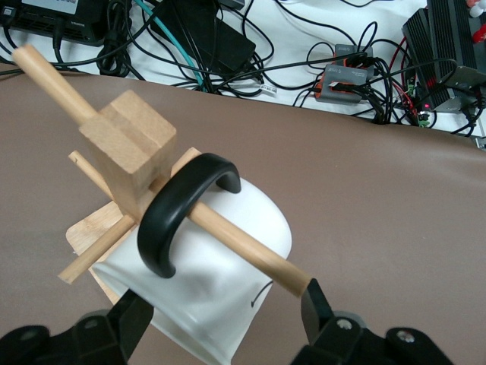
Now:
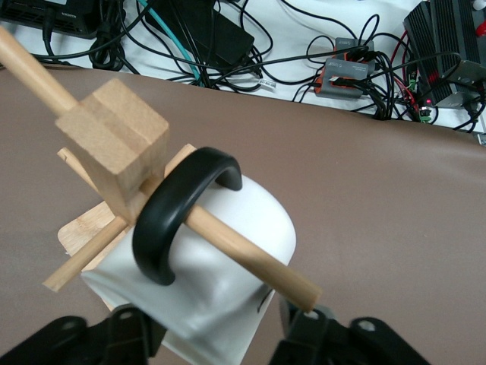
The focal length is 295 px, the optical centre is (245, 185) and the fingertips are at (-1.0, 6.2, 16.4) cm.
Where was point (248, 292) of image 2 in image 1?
[246, 284]
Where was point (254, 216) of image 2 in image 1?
[252, 213]
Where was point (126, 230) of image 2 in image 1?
[132, 228]
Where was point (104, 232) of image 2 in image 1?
[113, 230]
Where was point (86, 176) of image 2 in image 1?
[97, 177]
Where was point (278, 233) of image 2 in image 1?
[274, 233]
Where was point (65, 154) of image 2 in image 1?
[76, 157]
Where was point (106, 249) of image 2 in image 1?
[113, 246]
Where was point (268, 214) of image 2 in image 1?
[265, 212]
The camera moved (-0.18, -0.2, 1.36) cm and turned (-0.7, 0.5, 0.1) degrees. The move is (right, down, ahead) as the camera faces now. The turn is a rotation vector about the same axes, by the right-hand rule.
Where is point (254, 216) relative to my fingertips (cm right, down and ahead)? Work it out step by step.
In image 1: (252, 213)
Lens distortion: small
Corrected for the turn = (252, 213) rotated by (0.7, -0.5, -0.1) degrees = (249, 209)
Disparity in y = 209 − 216 = -7 px, too small to triangulate
Estimated depth ≈ 14.7 cm
Right of the camera = (x − centre x) × depth ÷ focal length = (254 − 245) × 14.7 ÷ 295 = 0.4 cm
Down from the camera = (y − centre y) × depth ÷ focal length = (216 − 185) × 14.7 ÷ 295 = 1.5 cm
Offset = (right, down, depth) − fingertips = (0.4, 1.5, 14.7) − (-1.0, 6.2, 16.4) = (1.4, -4.7, -1.7) cm
Is that point where the fingertips would close? no
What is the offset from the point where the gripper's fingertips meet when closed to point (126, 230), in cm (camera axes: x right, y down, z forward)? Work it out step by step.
In image 1: (132, 228)
Lens distortion: small
Corrected for the turn = (132, 228) rotated by (0.7, -0.5, -0.1) degrees = (129, 225)
Disparity in y = 225 − 230 = -5 px, too small to triangulate
Estimated depth ≈ 19.4 cm
Right of the camera = (x − centre x) × depth ÷ focal length = (126 − 245) × 19.4 ÷ 295 = -7.8 cm
Down from the camera = (y − centre y) × depth ÷ focal length = (230 − 185) × 19.4 ÷ 295 = 3.0 cm
Offset = (right, down, depth) − fingertips = (-7.8, 3.0, 19.4) − (-1.0, 6.2, 16.4) = (-6.8, -3.2, 3.0) cm
Is that point where the fingertips would close? no
